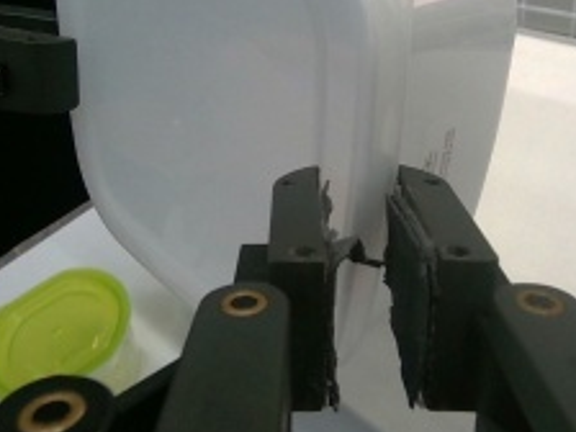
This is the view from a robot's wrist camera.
<question>How far would I have to move to get from the point at <11, 381> to the point at <443, 217> in a straight line, in cm? Return JSON.</question>
<answer>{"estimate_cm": 36.7}</answer>
<question>Let me know the depth of the point at <11, 381>. Give it in cm. Return JSON.</question>
<answer>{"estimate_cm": 37.3}</answer>
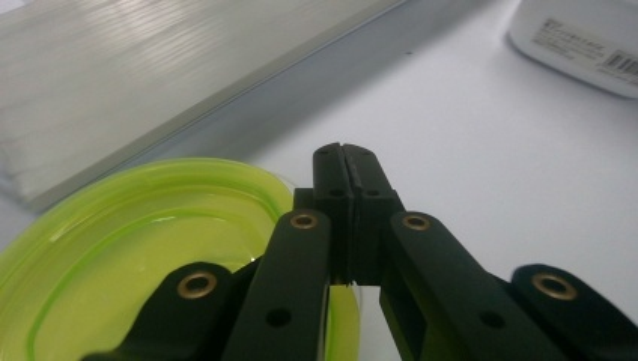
<question>How far would I have to move to get from the point at <227, 112> to the point at <560, 131> in a straight line, in cm? Return JSON.</question>
<answer>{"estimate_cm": 20.6}</answer>
<question>Let me know the depth of the point at <83, 29>. Give it in cm. Return JSON.</question>
<answer>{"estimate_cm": 21.2}</answer>
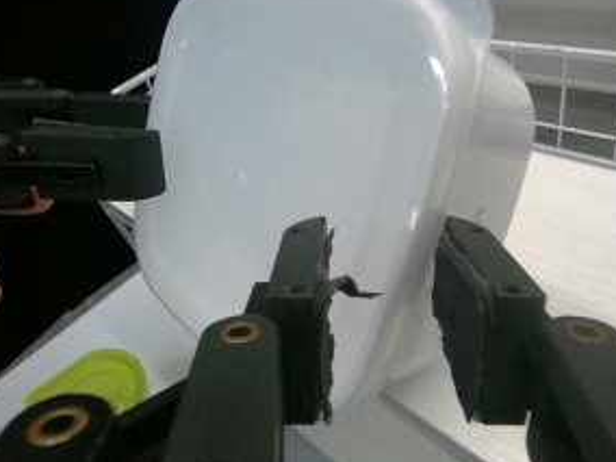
<question>How far would I have to move to get from the point at <450, 404> to the point at <339, 309> in a straight line, in cm? Return JSON.</question>
<answer>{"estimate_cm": 5.8}</answer>
<question>Let me know the depth of the point at <55, 148>. Give it in cm. Return JSON.</question>
<answer>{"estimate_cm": 15.4}</answer>
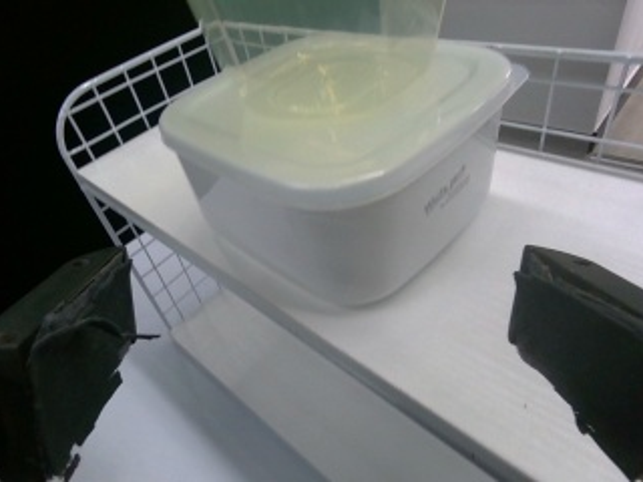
<question>How far would I have to move to get from the point at <352, 183> to the point at <404, 328> in a straight line, in cm? Return JSON.</question>
<answer>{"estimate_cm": 6.3}</answer>
<question>Let me know the depth of the point at <9, 382>. Give it in cm. Return JSON.</question>
<answer>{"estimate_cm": 5.8}</answer>
